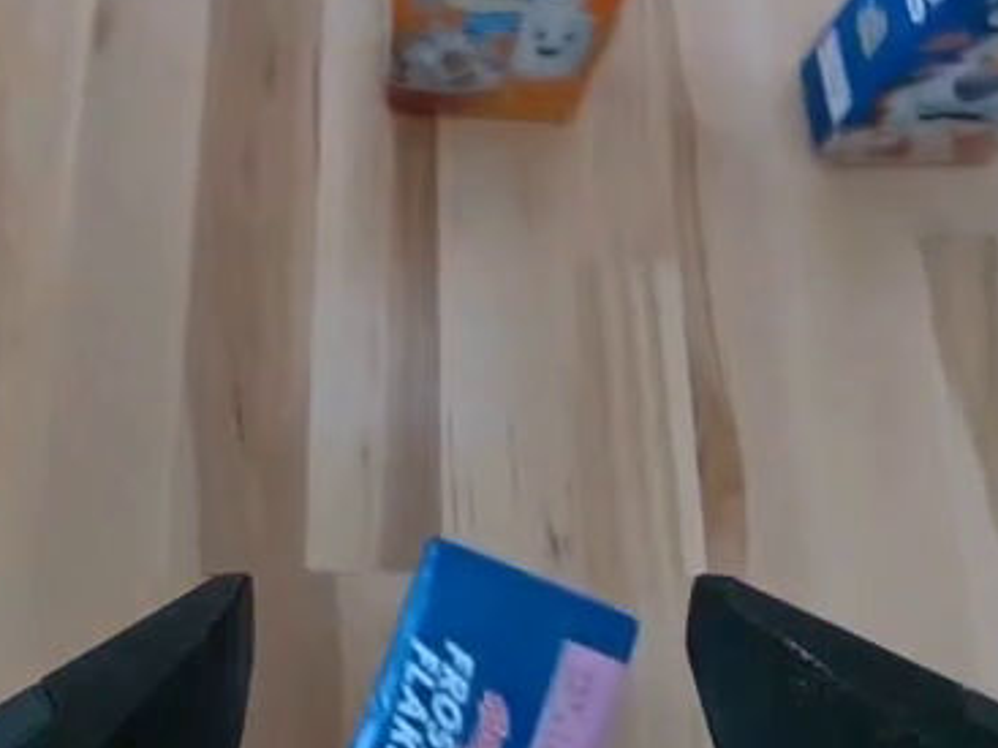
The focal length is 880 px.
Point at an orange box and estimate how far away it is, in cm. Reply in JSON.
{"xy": [501, 31], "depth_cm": 28.9}
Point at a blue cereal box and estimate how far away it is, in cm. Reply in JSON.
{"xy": [955, 50], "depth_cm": 28.0}
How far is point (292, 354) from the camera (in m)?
0.30
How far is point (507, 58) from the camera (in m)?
0.30
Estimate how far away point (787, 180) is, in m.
0.34
